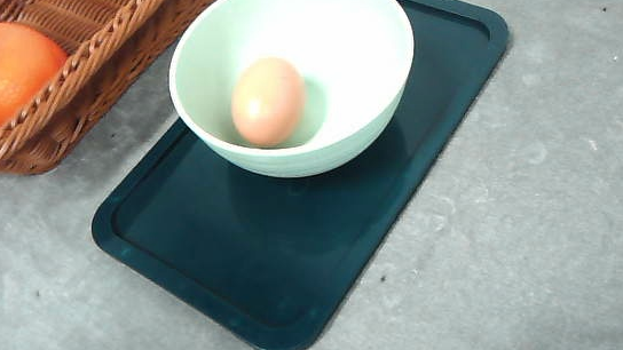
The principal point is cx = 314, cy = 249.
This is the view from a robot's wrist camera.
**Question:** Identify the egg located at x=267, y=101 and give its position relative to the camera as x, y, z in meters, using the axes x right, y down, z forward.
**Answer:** (-0.026, -0.083, 0.290)

